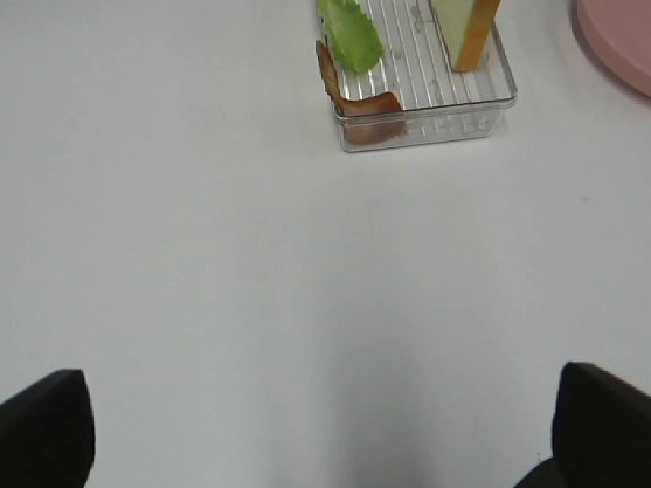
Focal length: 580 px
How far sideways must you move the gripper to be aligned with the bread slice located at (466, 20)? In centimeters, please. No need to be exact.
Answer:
right 11
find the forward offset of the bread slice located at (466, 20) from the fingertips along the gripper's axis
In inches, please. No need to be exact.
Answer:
14
